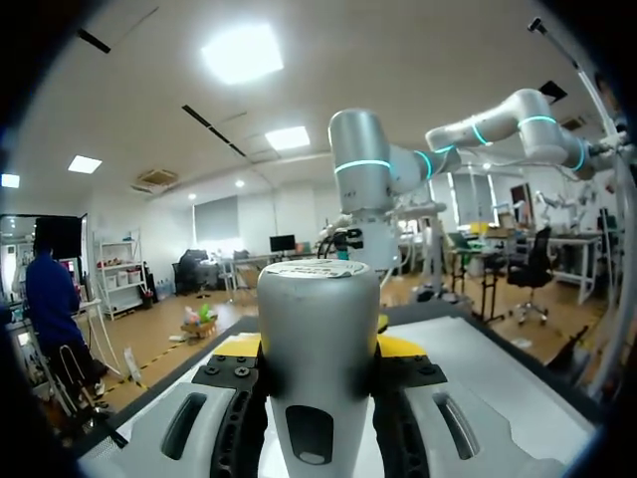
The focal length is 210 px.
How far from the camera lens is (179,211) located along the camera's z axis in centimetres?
460.8

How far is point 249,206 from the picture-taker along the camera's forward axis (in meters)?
4.846

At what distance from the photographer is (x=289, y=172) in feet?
14.029

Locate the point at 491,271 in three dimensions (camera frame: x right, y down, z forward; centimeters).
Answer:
(286.7, 42.4, 276.0)

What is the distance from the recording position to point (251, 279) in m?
3.367

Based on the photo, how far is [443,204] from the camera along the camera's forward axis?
5.696 ft

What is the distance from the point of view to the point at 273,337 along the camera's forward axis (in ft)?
0.240

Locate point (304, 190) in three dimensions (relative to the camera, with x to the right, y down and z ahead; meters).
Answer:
(-0.472, -1.339, 4.921)

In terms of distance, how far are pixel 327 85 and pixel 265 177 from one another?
2.897m

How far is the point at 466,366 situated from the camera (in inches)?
9.58

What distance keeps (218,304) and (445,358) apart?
161.35 inches

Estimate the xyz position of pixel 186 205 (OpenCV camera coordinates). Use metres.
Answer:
(-3.817, -1.141, 4.901)

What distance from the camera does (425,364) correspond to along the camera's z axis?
2.70 inches

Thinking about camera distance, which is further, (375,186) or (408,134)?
(408,134)

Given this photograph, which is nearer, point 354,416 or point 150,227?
point 354,416

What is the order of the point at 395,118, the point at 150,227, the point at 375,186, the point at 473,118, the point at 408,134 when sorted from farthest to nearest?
the point at 150,227 > the point at 408,134 > the point at 395,118 > the point at 473,118 > the point at 375,186

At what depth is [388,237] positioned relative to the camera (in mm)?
324

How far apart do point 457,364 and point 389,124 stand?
3.315m

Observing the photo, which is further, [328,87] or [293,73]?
[328,87]

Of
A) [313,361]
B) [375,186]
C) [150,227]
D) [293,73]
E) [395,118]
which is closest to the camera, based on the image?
[313,361]

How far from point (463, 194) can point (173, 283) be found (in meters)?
7.370

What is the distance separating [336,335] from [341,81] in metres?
2.443

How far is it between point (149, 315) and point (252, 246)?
2874 mm
